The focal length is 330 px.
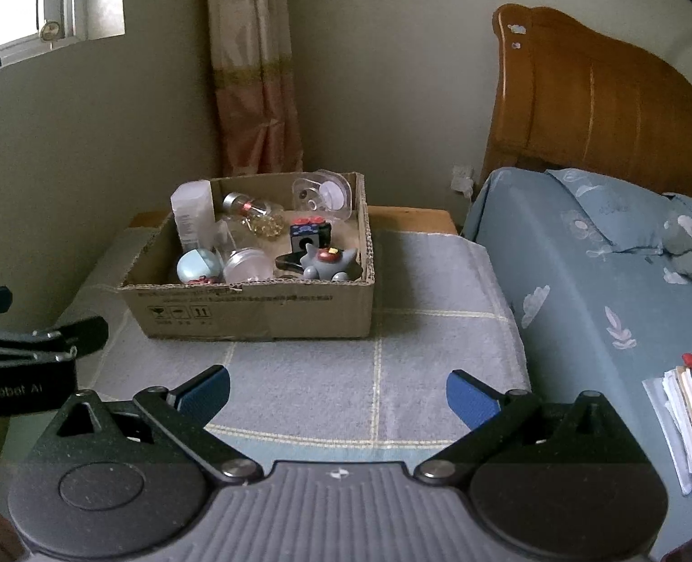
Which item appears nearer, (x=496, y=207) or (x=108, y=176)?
(x=108, y=176)

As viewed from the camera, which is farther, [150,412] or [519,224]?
[519,224]

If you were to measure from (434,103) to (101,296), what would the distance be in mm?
1174

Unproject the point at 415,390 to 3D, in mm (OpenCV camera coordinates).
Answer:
(65, 101, 296)

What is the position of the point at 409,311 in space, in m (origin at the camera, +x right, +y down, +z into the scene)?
(0.070, 0.033, 0.370)

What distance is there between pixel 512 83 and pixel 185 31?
3.196 feet

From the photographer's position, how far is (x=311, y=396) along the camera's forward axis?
0.949 ft

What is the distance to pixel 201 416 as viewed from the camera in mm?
100

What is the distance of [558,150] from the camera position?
0.945 metres

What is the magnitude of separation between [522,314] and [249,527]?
854 millimetres

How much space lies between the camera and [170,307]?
0.967 ft

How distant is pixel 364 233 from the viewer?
1.185 feet

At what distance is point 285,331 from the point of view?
323 millimetres

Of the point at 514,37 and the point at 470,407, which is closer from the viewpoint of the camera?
the point at 470,407

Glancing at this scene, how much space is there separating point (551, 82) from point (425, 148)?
560 millimetres

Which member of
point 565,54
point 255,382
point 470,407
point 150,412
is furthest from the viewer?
point 565,54

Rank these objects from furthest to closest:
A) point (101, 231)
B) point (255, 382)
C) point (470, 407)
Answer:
1. point (101, 231)
2. point (255, 382)
3. point (470, 407)

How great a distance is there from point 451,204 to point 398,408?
1221 mm

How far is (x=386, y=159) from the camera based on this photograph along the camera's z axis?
1.246 meters

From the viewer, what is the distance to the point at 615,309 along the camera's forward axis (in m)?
0.525

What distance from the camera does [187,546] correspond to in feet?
0.106

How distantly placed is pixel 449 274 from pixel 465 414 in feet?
1.064

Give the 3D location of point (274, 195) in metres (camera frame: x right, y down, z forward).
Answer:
(-0.105, -0.128, 0.482)
